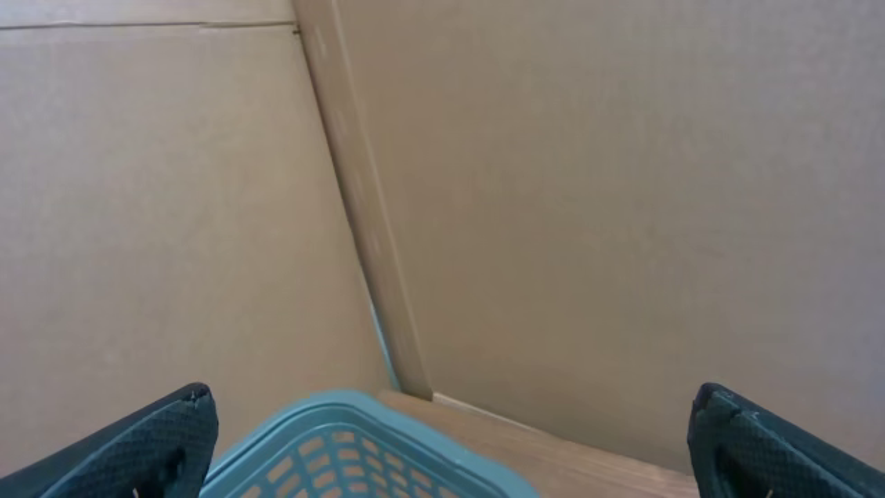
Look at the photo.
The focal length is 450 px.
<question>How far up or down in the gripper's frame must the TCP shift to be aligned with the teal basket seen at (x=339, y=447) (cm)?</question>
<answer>down by 32.8 centimeters</answer>
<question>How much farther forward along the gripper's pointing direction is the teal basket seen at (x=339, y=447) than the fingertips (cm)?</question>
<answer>26.6 centimeters</answer>
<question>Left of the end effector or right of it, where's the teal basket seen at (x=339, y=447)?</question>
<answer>left</answer>
